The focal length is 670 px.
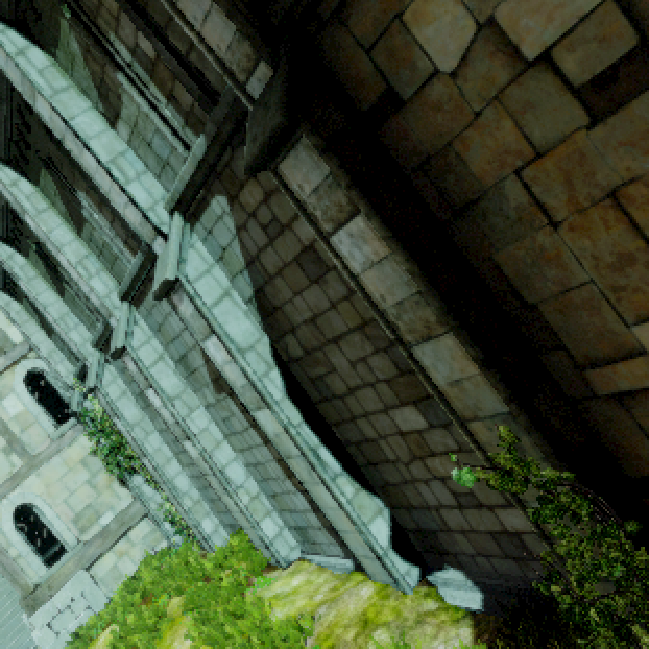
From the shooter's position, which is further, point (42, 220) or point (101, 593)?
point (101, 593)

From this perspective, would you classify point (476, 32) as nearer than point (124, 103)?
Yes

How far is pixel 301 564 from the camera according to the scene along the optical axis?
11533mm

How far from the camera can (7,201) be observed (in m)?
12.8

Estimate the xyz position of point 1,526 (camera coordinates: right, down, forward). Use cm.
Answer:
(-873, 548, 1670)

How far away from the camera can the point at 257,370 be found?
836 centimetres

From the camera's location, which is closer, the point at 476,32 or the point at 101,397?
the point at 476,32

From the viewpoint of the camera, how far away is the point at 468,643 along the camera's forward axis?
291 inches

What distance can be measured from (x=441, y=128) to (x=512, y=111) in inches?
22.7

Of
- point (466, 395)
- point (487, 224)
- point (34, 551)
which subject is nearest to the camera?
point (487, 224)

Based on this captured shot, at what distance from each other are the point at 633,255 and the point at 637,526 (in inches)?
74.1

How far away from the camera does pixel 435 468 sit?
743cm

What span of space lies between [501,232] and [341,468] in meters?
4.29

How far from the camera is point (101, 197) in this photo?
390 inches

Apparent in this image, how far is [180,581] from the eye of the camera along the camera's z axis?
537 inches

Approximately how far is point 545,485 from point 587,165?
2.26 m

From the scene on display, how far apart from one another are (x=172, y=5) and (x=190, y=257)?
3380 millimetres

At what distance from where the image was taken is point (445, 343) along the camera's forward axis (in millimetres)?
5445

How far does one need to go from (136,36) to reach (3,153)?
5.71m

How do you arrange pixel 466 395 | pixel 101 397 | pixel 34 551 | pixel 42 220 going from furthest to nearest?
pixel 34 551
pixel 101 397
pixel 42 220
pixel 466 395

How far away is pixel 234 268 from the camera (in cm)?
823

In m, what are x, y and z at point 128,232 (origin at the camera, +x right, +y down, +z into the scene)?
(-3.08, -1.43, 10.00)

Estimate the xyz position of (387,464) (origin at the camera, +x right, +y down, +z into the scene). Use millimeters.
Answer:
(663, 1648, 8115)
